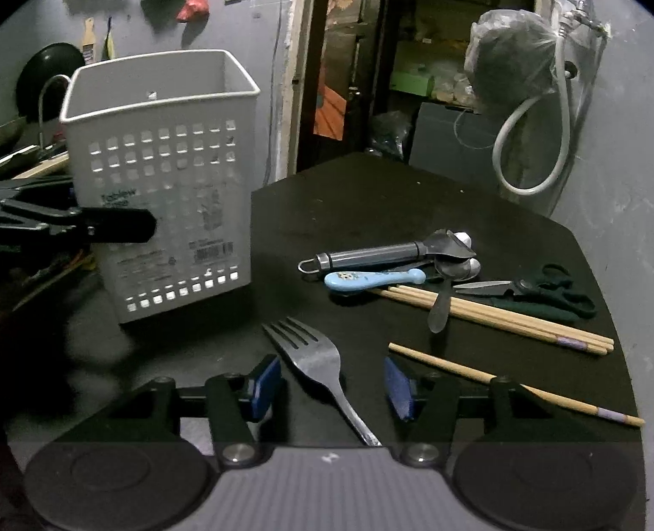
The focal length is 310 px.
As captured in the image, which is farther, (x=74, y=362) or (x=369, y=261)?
(x=369, y=261)

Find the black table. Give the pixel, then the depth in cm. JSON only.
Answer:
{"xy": [370, 195], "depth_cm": 43.1}

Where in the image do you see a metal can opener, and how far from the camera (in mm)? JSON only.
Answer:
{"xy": [387, 252], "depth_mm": 266}

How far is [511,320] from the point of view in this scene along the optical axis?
22.5cm

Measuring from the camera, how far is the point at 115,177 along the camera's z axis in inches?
5.47

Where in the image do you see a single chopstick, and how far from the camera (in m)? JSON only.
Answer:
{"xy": [454, 366], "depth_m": 0.183}

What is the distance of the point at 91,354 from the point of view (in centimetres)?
16.0

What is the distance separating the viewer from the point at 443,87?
5.606 ft

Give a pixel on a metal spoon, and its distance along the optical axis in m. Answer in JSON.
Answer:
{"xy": [444, 297], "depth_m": 0.231}

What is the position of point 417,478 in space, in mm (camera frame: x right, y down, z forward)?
(16, 36, 44)

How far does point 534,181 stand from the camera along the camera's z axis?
657 mm

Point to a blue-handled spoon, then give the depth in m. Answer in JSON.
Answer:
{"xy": [374, 280], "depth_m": 0.238}

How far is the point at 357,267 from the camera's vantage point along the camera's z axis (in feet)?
0.85

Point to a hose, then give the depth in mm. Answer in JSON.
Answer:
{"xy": [565, 112], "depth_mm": 474}

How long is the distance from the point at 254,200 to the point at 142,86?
215mm

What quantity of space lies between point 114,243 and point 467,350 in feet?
0.78

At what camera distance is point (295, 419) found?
150 mm

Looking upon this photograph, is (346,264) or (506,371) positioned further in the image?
(346,264)

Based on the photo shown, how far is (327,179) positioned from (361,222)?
15.2 cm

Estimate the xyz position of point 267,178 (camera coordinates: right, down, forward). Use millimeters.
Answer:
(-217, -323, 1114)

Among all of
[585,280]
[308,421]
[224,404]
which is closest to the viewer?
[224,404]

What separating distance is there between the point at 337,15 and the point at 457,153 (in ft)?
3.68

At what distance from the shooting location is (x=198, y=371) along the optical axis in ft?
0.55
